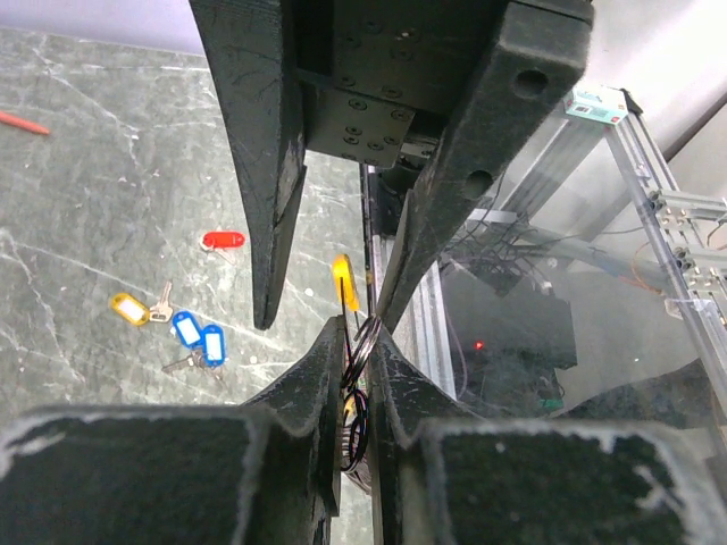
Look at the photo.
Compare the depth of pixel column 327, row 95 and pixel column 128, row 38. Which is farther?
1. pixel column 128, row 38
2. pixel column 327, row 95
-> 1
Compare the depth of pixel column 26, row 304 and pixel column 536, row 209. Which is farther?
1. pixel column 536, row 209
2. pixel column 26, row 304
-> 1
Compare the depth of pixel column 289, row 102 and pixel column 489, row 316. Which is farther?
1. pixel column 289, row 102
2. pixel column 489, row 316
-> 2
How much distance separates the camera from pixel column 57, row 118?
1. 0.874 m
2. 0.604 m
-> 2
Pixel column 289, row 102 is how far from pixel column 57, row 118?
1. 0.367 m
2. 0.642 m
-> 2
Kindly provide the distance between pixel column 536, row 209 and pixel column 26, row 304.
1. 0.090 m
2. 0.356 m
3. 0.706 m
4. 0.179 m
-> 3
